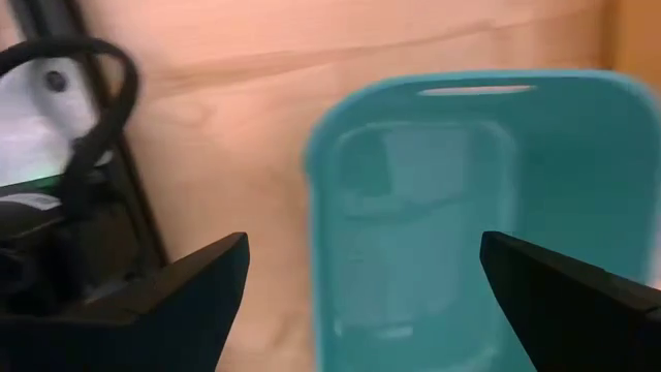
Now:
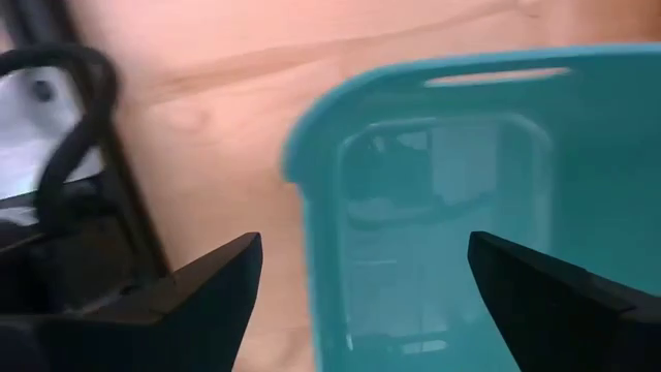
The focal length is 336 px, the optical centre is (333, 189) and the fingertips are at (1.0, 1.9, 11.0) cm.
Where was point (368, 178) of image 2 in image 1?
[357, 176]
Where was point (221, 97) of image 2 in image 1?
[224, 95]
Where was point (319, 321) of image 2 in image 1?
[320, 308]
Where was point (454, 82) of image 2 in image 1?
[444, 92]
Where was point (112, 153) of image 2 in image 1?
[118, 143]
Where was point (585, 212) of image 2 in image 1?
[543, 209]
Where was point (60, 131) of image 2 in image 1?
[74, 122]
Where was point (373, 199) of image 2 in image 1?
[362, 195]
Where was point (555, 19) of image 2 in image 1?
[520, 41]
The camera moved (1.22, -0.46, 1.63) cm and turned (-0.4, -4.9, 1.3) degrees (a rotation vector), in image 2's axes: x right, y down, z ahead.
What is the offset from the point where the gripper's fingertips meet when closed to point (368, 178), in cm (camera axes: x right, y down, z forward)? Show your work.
Same point in image 1: (357, 176)
Lens distortion: small
Without the rotation = (357, 176) rotated by (0.4, 4.9, -1.3) degrees = (386, 173)
Shift in x = 386 - 368 = 18 px
Pixels from centre = 386 - 333 = 53 px
Depth = (focal length * move right - pixels from centre * move ahead) / shift = (336 * 1.22 - 53 * 1.63) / 18 = (409.92 - 86.39) / 18 = 323.53 / 18 = 18.0 cm
Right of the camera = (x - centre x) * depth / focal length = (368 - 333) * 18.0 / 336 = 1.9 cm
Down from the camera = (y - centre y) * depth / focal length = (178 - 189) * 18.0 / 336 = -0.6 cm
From the fingertips = (right, down, depth) - fingertips = (1.9, -0.6, 18.0) - (1.0, 1.9, 11.0) = (0.9, -2.5, 7.0) cm
Is that point where the fingertips would close? no
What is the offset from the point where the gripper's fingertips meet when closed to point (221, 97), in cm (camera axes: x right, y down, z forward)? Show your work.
Same point in image 1: (224, 95)
Lens distortion: small
Without the rotation = (224, 95) rotated by (0.4, 4.9, -1.3) degrees = (253, 97)
Shift in x = 253 - 221 = 32 px
Pixels from centre = 253 - 333 = -80 px
Depth = (focal length * move right - pixels from centre * move ahead) / shift = (336 * 1.22 - (-80) * 1.63) / 32 = (409.92 - (-130.4)) / 32 = 540.32 / 32 = 16.9 cm
Right of the camera = (x - centre x) * depth / focal length = (221 - 333) * 16.9 / 336 = -5.6 cm
Down from the camera = (y - centre y) * depth / focal length = (97 - 189) * 16.9 / 336 = -4.6 cm
From the fingertips = (right, down, depth) - fingertips = (-5.6, -4.6, 16.9) - (1.0, 1.9, 11.0) = (-6.6, -6.5, 5.9) cm
Is that point where the fingertips would close? no
